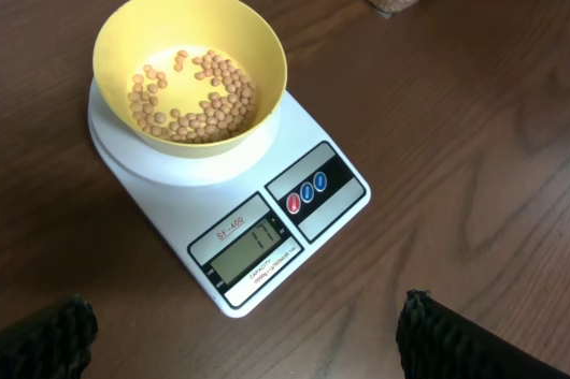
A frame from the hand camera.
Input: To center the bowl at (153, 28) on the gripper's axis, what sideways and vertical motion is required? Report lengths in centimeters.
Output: Left: 7 centimeters, up: 7 centimeters
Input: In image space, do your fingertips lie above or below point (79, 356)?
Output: Above
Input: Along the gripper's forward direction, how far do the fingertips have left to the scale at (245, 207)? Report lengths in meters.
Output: 0.15 meters
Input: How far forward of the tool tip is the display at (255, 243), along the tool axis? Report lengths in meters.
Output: 0.14 meters
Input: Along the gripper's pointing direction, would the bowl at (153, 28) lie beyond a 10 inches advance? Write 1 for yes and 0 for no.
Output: 0
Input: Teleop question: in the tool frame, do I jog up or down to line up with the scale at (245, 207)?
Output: Down
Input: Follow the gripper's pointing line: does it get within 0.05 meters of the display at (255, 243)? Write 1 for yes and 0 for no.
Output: 0
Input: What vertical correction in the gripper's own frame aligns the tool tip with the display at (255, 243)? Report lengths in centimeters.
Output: Down: 7 centimeters
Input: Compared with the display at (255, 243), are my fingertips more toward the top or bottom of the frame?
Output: Bottom
